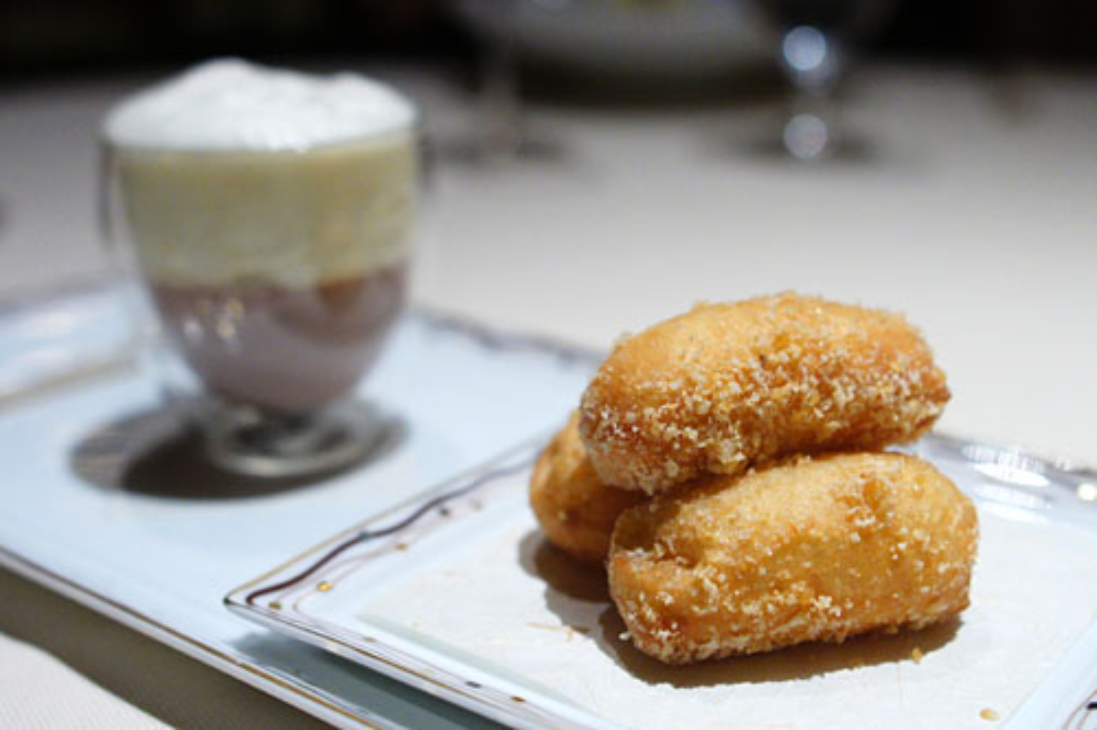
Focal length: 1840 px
Looking at this photo, is the whipped cream topping farther from the camera than the donut with crumb crust located at [755, 391]?
A: No B: Yes
B
Tell me the distance between the donut with crumb crust located at [755, 391] and the chocolate mousse layer located at [281, 336].
A: 0.142 m B: 0.065 m
A
Guess how far the fried donut located at [793, 555] is from the lens.
A: 0.165 m B: 0.043 m C: 0.084 m D: 0.324 m
D
